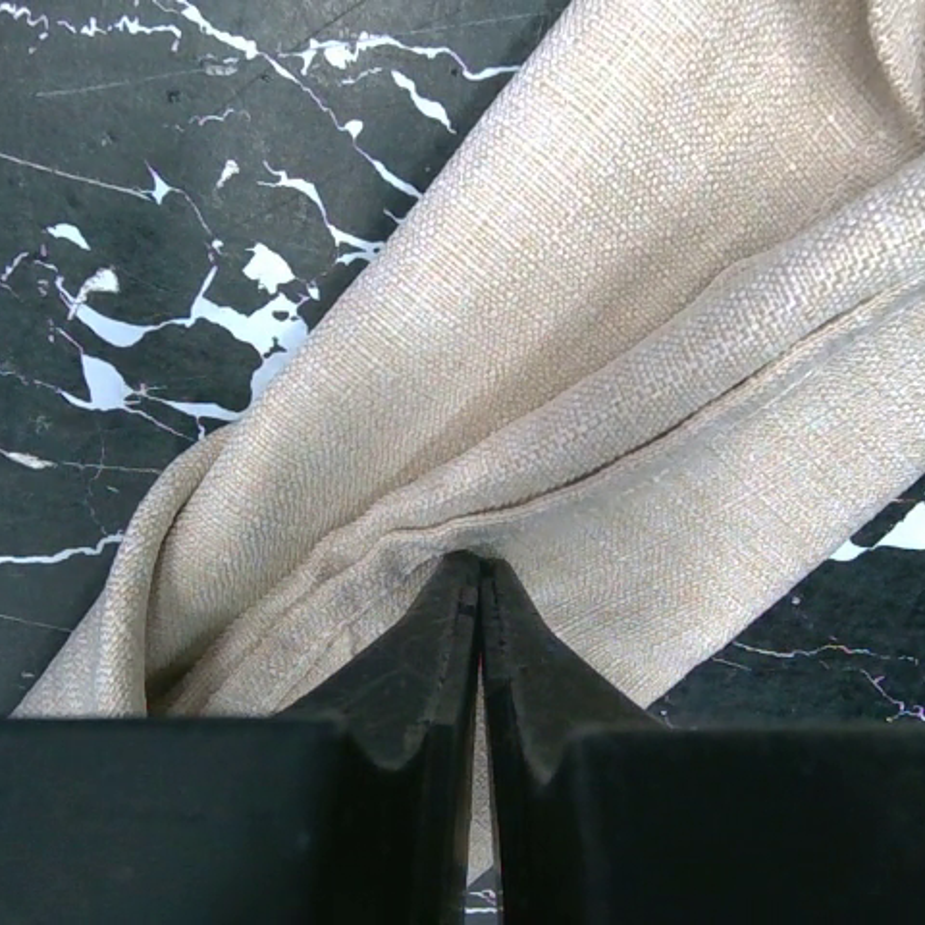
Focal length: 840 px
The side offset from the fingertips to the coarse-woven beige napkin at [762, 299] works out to 3.8 cm right.
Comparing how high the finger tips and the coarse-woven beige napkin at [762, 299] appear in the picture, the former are lower.
